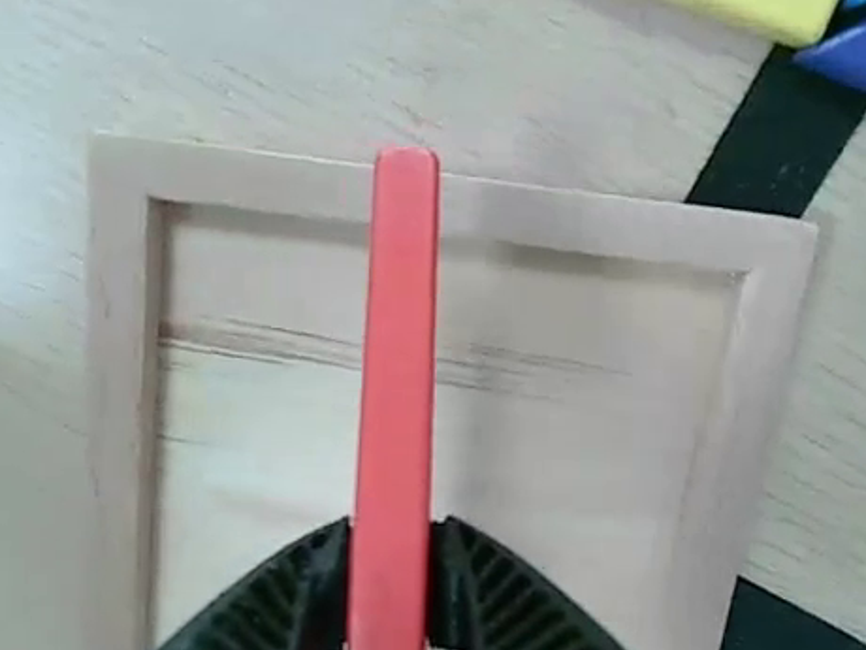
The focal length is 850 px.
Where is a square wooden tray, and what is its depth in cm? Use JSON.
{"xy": [127, 394], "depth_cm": 16.5}
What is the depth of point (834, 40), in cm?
13.5
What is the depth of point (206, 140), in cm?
15.3
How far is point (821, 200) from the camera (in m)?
0.147
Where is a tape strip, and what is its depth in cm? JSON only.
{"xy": [793, 98], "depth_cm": 14.2}
